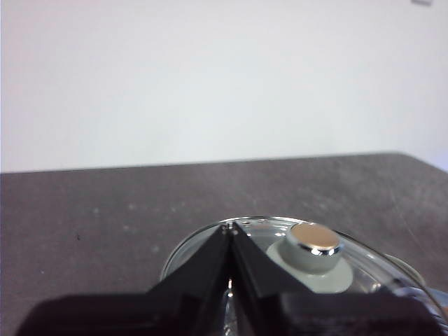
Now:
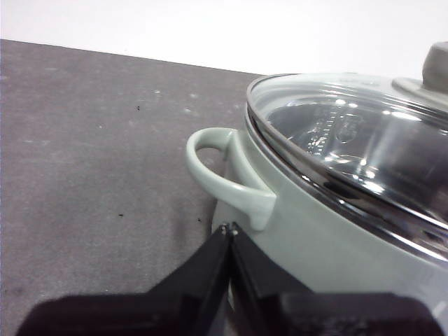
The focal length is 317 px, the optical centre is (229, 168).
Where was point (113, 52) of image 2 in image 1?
[50, 169]
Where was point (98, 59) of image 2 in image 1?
[35, 181]
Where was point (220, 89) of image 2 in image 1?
[158, 192]
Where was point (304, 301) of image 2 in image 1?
on the gripper
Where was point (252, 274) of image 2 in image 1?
on the gripper
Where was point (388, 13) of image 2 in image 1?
[293, 100]
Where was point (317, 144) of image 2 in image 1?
hidden
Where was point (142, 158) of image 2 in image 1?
hidden
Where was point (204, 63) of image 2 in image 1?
[140, 163]
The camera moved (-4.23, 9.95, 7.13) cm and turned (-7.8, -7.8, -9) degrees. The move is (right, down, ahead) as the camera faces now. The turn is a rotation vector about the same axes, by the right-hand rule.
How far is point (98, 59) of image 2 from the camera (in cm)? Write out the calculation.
In image 1: (35, 181)
Lens distortion: small
With the camera's turn undone = (35, 181) rotated by (7.8, 7.8, 9) degrees = (92, 113)
Disparity in y = 113 - 59 = 54 px
Pixels from centre = 113 - 168 = -55 px
Depth = (focal length * move down - pixels from centre * move ahead) / disparity = (317 * 9.95 - (-55) * 7.13) / 54 = (3154.15 - (-392.15)) / 54 = 3546.3 / 54 = 65.7 cm
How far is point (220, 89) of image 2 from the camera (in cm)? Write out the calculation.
In image 1: (158, 192)
Lens distortion: small
With the camera's turn undone = (158, 192) rotated by (7.8, 7.8, 9) degrees = (203, 141)
Disparity in y = 141 - 89 = 52 px
Pixels from centre = 141 - 168 = -27 px
Depth = (focal length * move down - pixels from centre * move ahead) / disparity = (317 * 9.95 - (-27) * 7.13) / 52 = (3154.15 - (-192.51)) / 52 = 3346.66 / 52 = 64.4 cm
